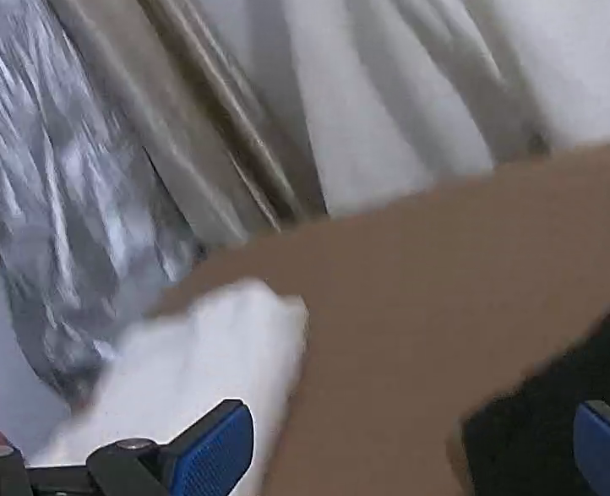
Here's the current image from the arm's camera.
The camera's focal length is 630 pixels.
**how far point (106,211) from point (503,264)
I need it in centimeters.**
86.8 cm

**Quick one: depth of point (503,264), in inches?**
22.1 in

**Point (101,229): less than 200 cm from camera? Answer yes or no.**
yes

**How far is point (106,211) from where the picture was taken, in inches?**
47.5 in

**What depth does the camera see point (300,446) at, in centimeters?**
50.2 cm

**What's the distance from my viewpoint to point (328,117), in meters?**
1.042 m

